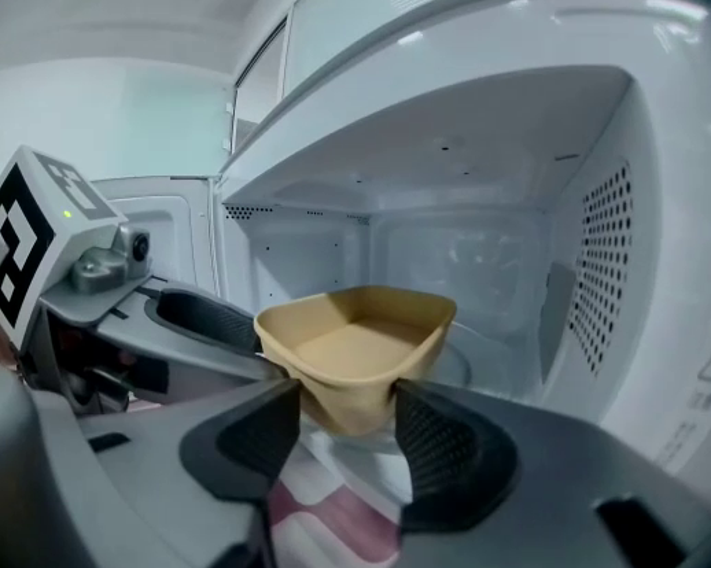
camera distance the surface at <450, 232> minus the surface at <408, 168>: 130 mm
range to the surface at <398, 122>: 62 mm
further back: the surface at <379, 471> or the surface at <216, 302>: the surface at <216, 302>
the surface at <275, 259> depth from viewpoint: 270 mm
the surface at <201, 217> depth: 182 mm
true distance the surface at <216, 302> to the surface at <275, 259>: 143 mm
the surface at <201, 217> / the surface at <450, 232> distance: 330 mm
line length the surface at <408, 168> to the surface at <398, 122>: 119 mm
